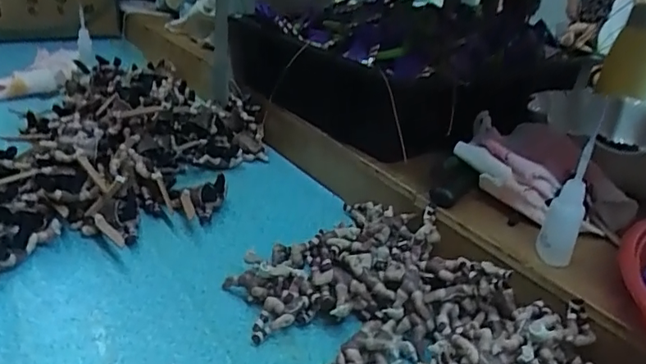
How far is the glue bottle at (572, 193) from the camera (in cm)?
40.3
